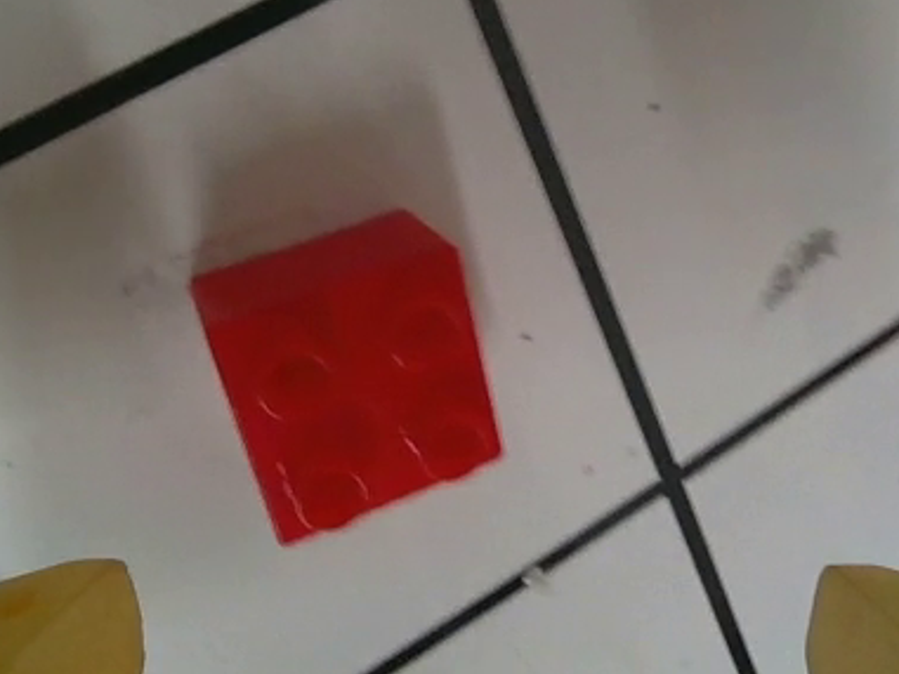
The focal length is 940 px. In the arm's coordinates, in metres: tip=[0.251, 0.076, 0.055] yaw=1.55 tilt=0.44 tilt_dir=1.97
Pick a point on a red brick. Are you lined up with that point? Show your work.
Red brick: at (350, 371)
Where the gripper would land: (389, 487)
Offset right in the image ≈ -0.004 m
Offset up in the image ≈ 0.016 m
Image right, in the arm's axes = (cos(yaw), sin(yaw)) = (cos(1.55), sin(1.55)) = (0.021, 1.000)
Image up, in the arm's axes = (-sin(yaw), cos(yaw)) = (-1.000, 0.021)
Move = offset right * image right + offset up * image up = -0.004 * (0.021, 1.000) + 0.016 * (-1.000, 0.021) = (-0.016, -0.004) m
Target = tip + move = (0.251, 0.076) + (-0.016, -0.004) = (0.235, 0.072) m
Distance to move = sqrt((-0.016)^2 + (-0.004)^2) = 0.016 m
Lined up (within 0.02 m)? 0.016 < 0.02, so yes
